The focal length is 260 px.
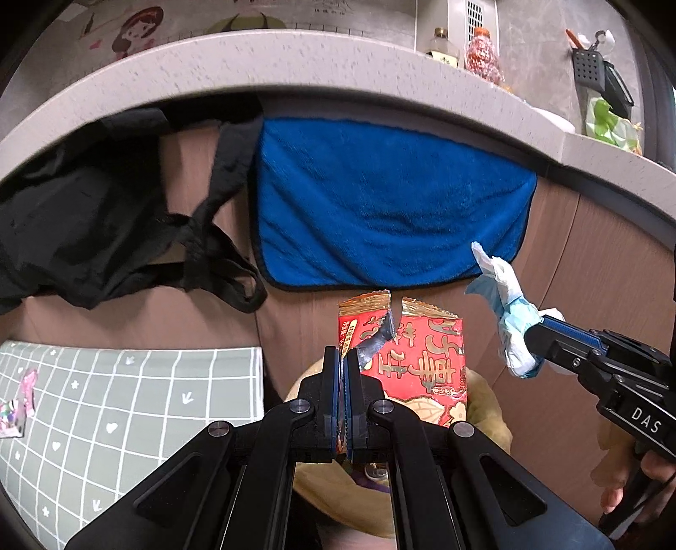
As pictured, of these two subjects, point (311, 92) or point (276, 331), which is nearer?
point (311, 92)

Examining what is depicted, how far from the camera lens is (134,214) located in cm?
17.9

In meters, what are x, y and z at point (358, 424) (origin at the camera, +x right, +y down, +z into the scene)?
(0.006, 0.043, 0.073)

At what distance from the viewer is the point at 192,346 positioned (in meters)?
0.283

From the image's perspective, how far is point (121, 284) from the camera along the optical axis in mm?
205

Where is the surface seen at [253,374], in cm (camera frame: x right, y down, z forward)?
(-9.5, 9.8, 26.6)

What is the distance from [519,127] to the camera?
0.660 ft

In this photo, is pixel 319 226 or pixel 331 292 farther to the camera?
pixel 331 292

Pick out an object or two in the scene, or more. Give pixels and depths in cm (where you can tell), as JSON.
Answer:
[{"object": "yellowish bag", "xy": [486, 406], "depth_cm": 24.1}, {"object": "blue towel", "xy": [380, 203], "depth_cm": 23.5}, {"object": "black cloth", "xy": [85, 224]}]

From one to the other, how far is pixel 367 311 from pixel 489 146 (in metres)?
0.260

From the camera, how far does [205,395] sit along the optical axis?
23.3cm

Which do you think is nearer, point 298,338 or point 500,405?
point 298,338

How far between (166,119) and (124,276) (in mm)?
164

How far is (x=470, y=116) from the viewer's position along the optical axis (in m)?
0.190

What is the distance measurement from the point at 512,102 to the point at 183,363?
0.485m

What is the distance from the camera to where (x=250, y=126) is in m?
0.169

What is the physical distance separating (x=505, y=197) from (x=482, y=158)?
0.066 meters

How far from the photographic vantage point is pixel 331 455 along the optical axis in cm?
6.6
